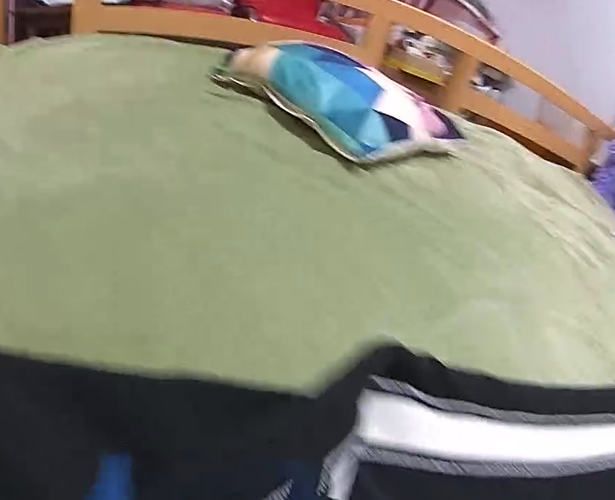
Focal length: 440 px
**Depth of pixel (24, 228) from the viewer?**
It's 305mm away.

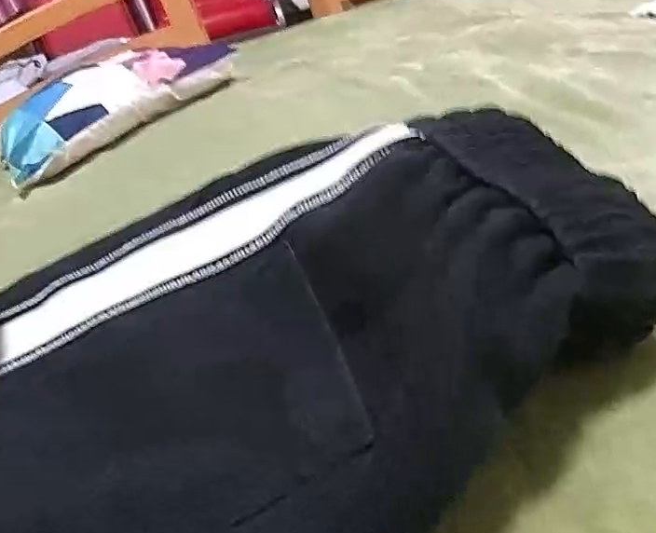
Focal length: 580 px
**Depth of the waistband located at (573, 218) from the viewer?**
It's 183mm away.

